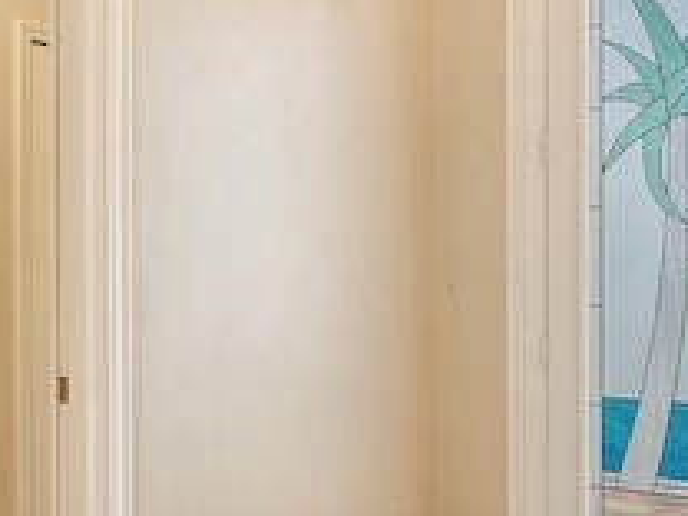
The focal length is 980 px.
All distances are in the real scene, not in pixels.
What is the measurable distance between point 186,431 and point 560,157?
139 centimetres

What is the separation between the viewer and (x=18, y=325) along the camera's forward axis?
11.1ft

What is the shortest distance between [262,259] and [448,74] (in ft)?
3.34

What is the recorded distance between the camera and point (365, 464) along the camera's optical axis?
2.98 metres

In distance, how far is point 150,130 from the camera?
2.32 m

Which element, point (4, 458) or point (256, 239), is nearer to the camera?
point (256, 239)

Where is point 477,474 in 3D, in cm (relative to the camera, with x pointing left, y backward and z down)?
(-43, -317, 70)

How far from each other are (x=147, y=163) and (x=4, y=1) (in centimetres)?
142

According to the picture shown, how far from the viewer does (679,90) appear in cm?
276

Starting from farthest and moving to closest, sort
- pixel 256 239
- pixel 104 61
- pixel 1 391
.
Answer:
1. pixel 1 391
2. pixel 256 239
3. pixel 104 61

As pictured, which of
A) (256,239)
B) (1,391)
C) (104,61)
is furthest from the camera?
(1,391)

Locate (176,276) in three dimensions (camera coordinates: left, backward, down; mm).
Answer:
(404, -2389, 45)

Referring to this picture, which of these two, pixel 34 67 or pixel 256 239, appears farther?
pixel 34 67

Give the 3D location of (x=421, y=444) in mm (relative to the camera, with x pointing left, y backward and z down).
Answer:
(-256, -3217, 615)

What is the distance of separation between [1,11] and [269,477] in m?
1.86

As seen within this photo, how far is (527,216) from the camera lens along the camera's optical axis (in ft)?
9.93

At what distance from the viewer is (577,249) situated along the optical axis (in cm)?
294

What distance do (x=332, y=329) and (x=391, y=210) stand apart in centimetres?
46

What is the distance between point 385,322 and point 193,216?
33.8 inches

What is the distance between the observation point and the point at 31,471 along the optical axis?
3407mm

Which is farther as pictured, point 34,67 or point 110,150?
point 34,67

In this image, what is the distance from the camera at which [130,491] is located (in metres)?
2.23

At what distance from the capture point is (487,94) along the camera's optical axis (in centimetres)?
315
